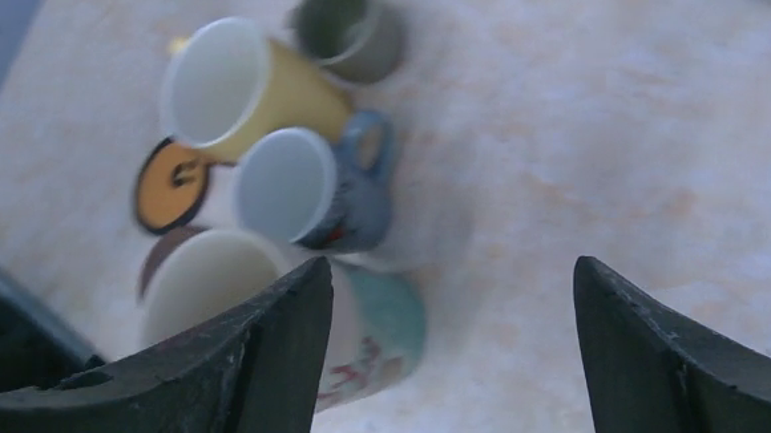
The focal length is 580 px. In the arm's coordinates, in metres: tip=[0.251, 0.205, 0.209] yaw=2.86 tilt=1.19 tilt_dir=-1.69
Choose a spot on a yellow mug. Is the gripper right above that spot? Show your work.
Yellow mug: at (212, 93)
Going straight down, the gripper lands at: (592, 319)
Error right in the picture: about -0.218 m
Error up in the picture: about 0.141 m
Picture right, in the arm's axes = (cos(yaw), sin(yaw)) = (cos(2.86), sin(2.86)) = (-0.961, 0.278)
Picture up, in the arm's axes = (-sin(yaw), cos(yaw)) = (-0.278, -0.961)
Move = error right * picture right + error up * picture up = -0.218 * (-0.961, 0.278) + 0.141 * (-0.278, -0.961) = (0.170, -0.196) m
Target = tip + move = (0.251, 0.205) + (0.170, -0.196) = (0.421, 0.009) m
Length of the move = sqrt(0.170^2 + (-0.196)^2) = 0.259 m
Lined up (within 0.02 m)? 0.259 >= 0.02, so no
